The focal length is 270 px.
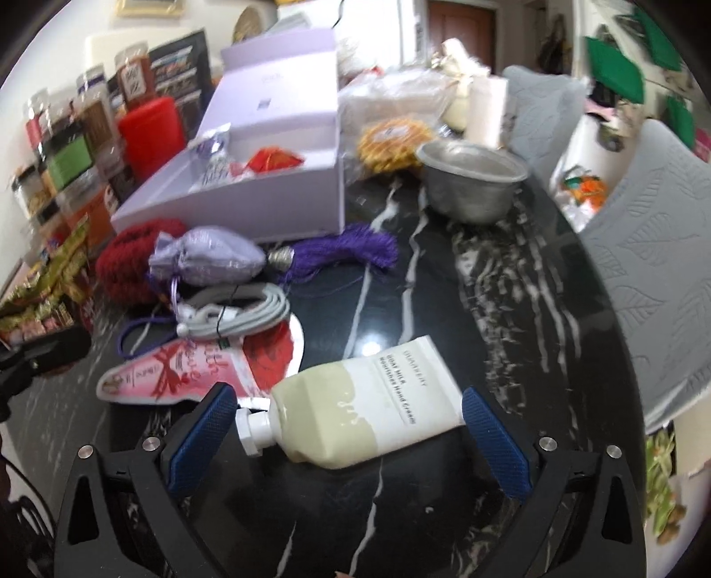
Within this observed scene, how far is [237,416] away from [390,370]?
73 mm

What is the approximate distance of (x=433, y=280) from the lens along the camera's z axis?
174mm

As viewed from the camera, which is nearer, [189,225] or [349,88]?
[189,225]

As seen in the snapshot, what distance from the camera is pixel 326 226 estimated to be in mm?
205

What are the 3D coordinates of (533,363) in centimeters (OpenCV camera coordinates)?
(10.5, 3.5, 12.8)

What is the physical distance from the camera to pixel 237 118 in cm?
31.3

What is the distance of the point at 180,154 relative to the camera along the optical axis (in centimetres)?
28.0

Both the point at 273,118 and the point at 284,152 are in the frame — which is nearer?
the point at 284,152

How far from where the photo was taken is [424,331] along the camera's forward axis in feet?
0.489

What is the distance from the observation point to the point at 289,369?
0.453 ft

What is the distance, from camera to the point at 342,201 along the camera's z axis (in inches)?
8.69

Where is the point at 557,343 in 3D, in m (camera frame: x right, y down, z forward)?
(0.131, 0.025, 0.134)

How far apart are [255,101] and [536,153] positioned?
55.2cm

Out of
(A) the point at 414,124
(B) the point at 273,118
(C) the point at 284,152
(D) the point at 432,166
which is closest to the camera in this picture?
(D) the point at 432,166

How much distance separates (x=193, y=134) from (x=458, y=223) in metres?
0.461

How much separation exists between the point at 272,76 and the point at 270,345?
1.496 ft

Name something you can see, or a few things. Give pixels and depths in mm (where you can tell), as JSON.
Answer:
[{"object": "purple tassel", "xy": [342, 251], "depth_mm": 186}, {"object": "metal bowl", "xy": [476, 182], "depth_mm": 167}, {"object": "coiled white cable", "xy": [240, 311]}, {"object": "pink-and-red card", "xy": [178, 374], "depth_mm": 129}, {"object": "lilac sachet", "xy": [209, 260], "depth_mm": 140}, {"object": "hand cream tube", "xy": [356, 409], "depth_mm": 108}]

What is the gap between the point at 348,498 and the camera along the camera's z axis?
0.096 m
